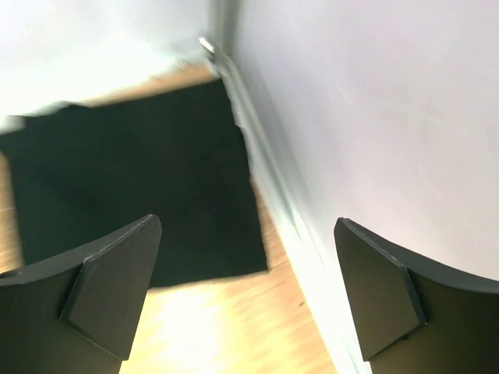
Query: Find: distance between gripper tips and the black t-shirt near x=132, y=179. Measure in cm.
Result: Roughly 24.9 centimetres
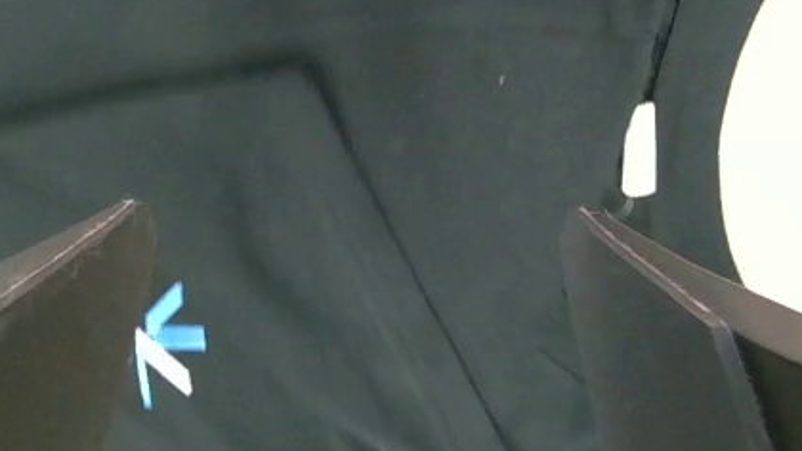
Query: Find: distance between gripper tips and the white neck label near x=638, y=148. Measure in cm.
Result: Roughly 15.3 centimetres
